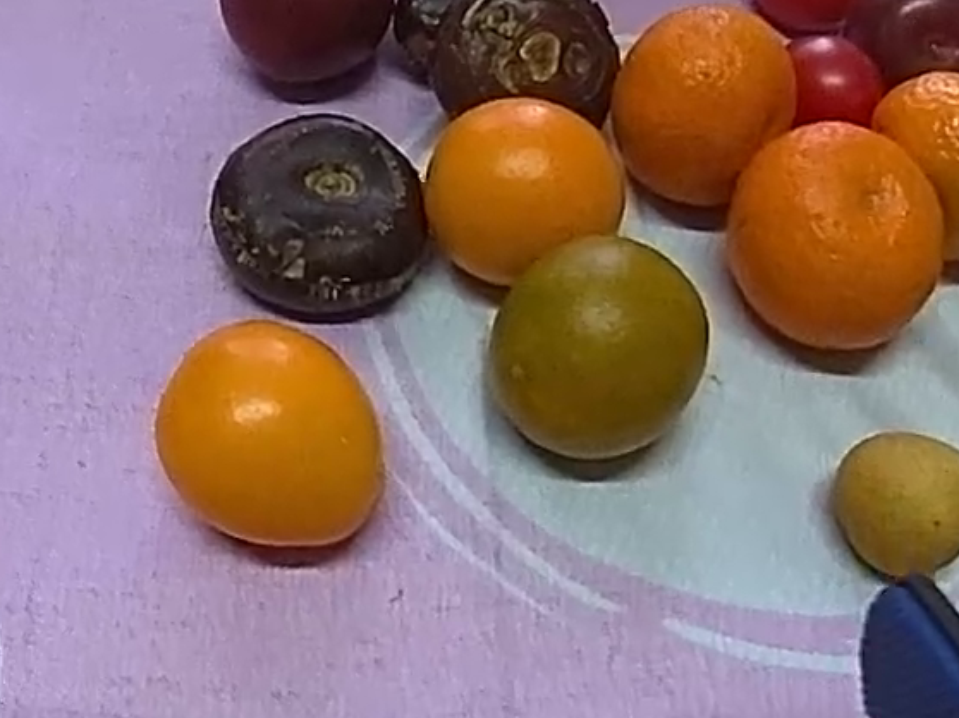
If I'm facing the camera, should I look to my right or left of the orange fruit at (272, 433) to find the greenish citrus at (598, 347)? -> left
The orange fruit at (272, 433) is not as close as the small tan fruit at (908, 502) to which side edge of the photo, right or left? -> right
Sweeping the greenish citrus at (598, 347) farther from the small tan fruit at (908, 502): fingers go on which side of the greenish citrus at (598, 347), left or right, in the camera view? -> right
